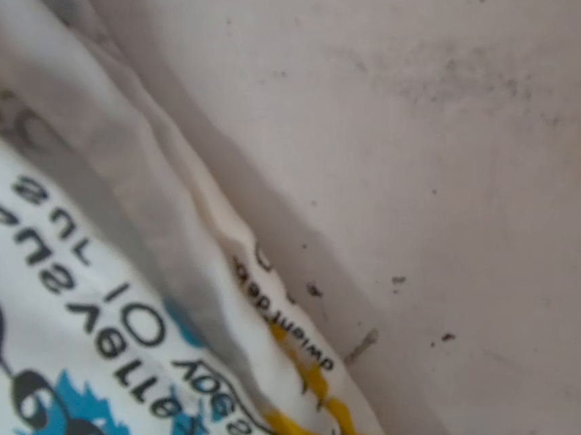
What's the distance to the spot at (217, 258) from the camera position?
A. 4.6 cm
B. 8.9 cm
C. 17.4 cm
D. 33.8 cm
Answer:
B. 8.9 cm
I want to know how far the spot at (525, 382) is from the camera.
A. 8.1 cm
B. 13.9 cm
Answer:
A. 8.1 cm
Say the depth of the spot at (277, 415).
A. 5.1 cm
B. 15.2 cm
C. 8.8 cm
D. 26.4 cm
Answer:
C. 8.8 cm
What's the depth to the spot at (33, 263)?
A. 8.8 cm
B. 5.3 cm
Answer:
A. 8.8 cm
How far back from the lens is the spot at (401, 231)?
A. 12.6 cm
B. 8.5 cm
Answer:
B. 8.5 cm
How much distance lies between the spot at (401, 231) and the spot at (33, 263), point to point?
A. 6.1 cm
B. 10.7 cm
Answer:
A. 6.1 cm
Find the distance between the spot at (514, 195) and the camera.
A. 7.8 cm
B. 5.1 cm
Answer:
A. 7.8 cm
